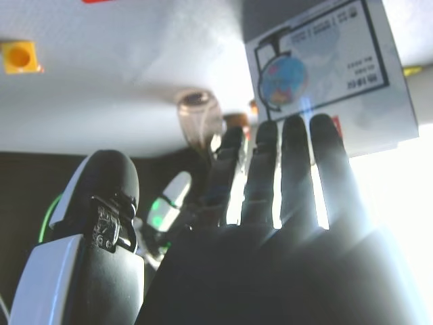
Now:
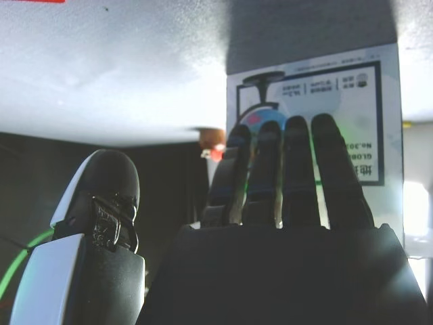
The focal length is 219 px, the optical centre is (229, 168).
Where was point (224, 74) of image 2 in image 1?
[242, 42]
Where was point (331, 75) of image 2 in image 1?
[328, 16]
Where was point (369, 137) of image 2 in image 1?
[368, 52]
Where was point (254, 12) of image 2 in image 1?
out of view
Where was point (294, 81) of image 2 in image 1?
[299, 30]
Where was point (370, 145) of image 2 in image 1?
[371, 58]
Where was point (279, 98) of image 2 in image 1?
[290, 46]
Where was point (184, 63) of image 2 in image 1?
[210, 39]
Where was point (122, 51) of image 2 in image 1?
[166, 37]
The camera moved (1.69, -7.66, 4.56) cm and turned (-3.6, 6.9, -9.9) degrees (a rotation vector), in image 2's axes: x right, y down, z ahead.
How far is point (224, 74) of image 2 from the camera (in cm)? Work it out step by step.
Same point in image 1: (242, 42)
Lens distortion: small
Without the rotation = (242, 42) rotated by (3.6, -6.9, 9.9) degrees = (239, 26)
Parallax in y = 26 − 74 = -48 px
Pixels from centre = 26 − 168 = -142 px
Depth = (focal length × move down − pixels from centre × move ahead) ÷ parallax = (219 × (-7.66) − (-142) × 4.56) ÷ (-48) = (-1677.54 − (-647.52)) ÷ (-48) = -1030.02 ÷ (-48) = 21.5 cm
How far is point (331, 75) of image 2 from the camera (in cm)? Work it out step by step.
Same point in image 1: (328, 16)
Lens distortion: small
Without the rotation = (328, 16) rotated by (3.6, -6.9, 9.9) degrees = (326, 21)
Parallax in y = 21 − 75 = -54 px
Pixels from centre = 21 − 168 = -147 px
Depth = (focal length × move down − pixels from centre × move ahead) ÷ parallax = (219 × (-7.66) − (-147) × 4.56) ÷ (-54) = (-1677.54 − (-670.32)) ÷ (-54) = -1007.22 ÷ (-54) = 18.7 cm
